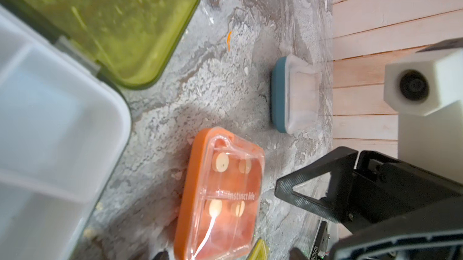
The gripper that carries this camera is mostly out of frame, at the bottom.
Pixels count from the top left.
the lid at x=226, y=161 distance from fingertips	4.4cm
